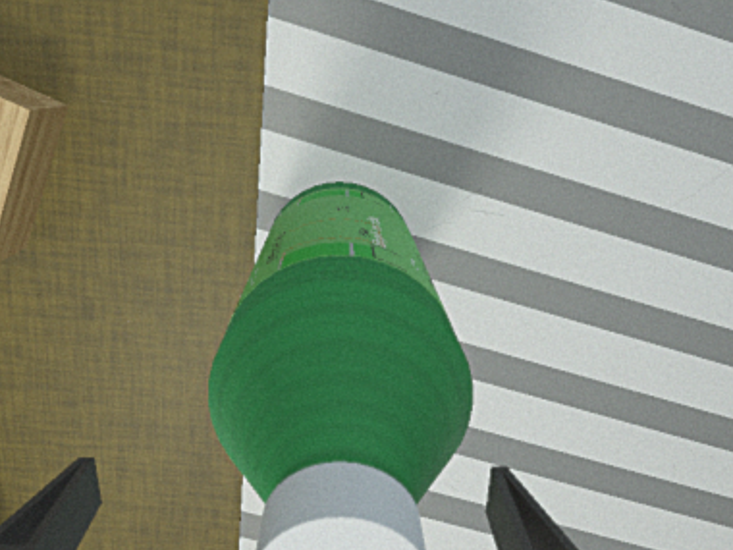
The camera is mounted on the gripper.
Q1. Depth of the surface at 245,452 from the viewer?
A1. around 12.2 cm

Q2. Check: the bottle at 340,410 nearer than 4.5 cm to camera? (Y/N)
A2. N

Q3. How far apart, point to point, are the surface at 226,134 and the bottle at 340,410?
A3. around 16.6 cm

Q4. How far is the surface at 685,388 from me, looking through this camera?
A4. around 29.6 cm

